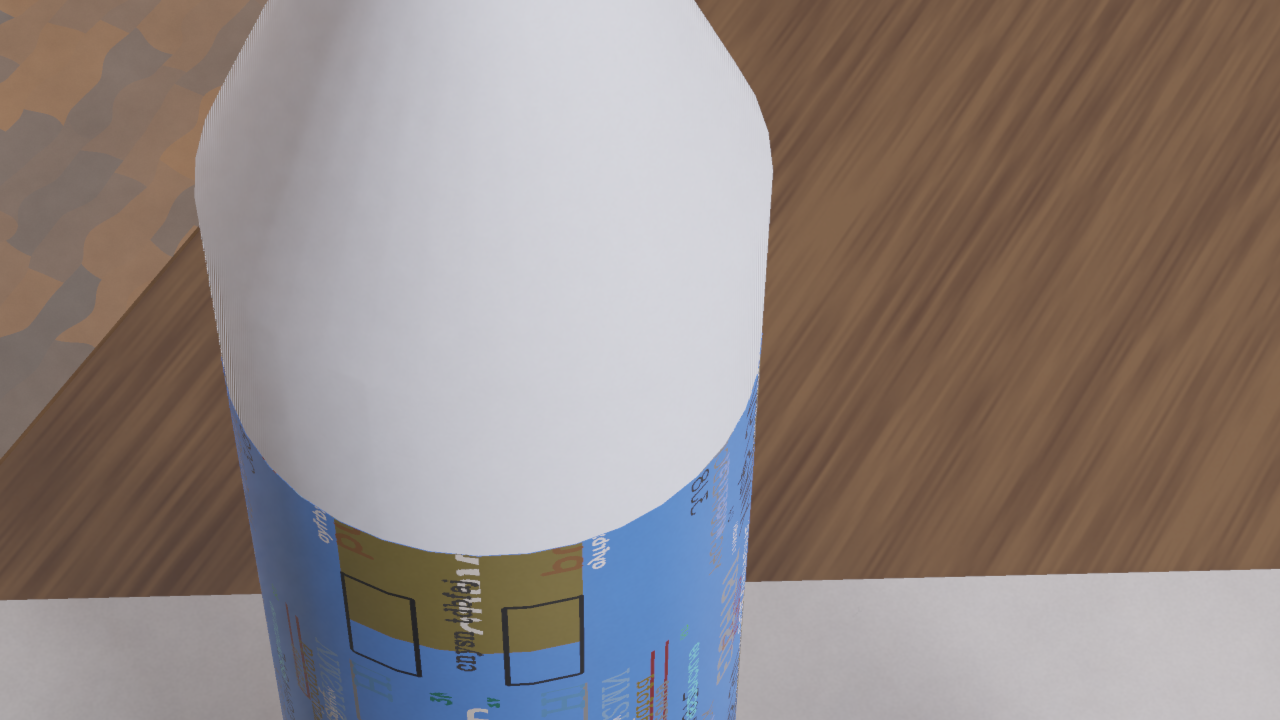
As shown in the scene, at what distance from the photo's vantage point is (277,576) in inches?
17.56

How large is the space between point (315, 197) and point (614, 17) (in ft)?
0.142

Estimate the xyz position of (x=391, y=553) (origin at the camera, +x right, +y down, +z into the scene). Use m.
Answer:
(-0.034, 0.026, 0.414)

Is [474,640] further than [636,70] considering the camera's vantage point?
Yes

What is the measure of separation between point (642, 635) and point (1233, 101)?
0.270m

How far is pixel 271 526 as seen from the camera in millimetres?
434

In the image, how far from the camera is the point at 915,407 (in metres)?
0.610

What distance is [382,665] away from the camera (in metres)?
0.440

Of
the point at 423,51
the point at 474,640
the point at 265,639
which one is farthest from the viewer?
the point at 265,639

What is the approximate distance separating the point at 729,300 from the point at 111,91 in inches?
61.01

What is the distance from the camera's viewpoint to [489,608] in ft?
1.381

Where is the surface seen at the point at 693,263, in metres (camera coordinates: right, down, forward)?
(0.007, -0.012, 0.385)

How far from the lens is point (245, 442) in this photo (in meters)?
0.424

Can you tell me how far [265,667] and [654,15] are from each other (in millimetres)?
235

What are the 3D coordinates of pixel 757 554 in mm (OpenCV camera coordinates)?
(23, 37, 589)

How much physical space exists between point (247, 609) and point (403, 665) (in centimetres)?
14.8

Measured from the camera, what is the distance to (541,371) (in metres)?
0.380

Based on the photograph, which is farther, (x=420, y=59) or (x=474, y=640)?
(x=474, y=640)

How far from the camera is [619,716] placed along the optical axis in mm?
454

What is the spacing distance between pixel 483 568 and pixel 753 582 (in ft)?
0.584

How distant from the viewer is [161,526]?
0.591m

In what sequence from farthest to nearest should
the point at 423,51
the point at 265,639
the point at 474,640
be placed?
the point at 265,639 → the point at 474,640 → the point at 423,51
